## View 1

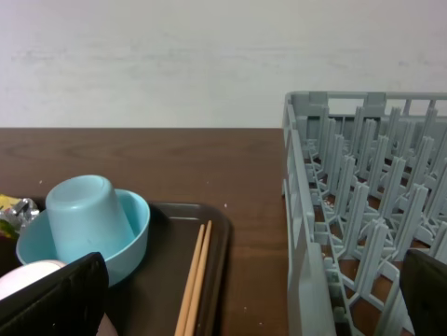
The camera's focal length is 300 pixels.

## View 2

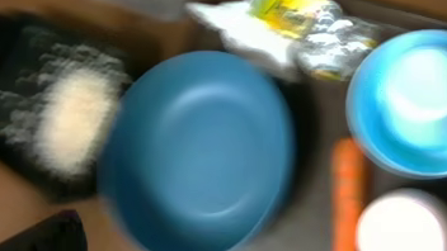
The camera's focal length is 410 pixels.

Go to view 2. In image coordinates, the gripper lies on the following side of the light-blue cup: left.
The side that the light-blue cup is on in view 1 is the left.
